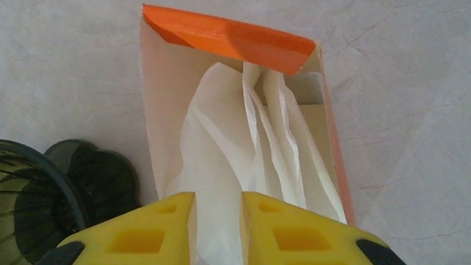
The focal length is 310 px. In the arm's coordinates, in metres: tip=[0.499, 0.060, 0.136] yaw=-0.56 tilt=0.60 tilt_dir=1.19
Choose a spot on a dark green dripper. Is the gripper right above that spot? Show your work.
Dark green dripper: pixel (8, 201)
Going straight down, the gripper lands at: (237, 165)
Offset right in the image ≈ -0.136 m
Offset up in the image ≈ -0.018 m
Image right, in the arm's axes = (cos(yaw), sin(yaw)) = (cos(-0.56), sin(-0.56)) = (0.847, -0.531)
Image up, in the arm's axes = (-sin(yaw), cos(yaw)) = (0.531, 0.847)
Move = offset right · image right + offset up · image up = -0.136 · (0.847, -0.531) + (-0.018) · (0.531, 0.847) = (-0.125, 0.057) m
Goal = tip + move = (0.499, 0.060) + (-0.125, 0.057) = (0.374, 0.117) m
Length of the move = √((-0.125)² + 0.057²) = 0.137 m
Lined up (within 0.02 m)? 0.137 ≥ 0.02, so no
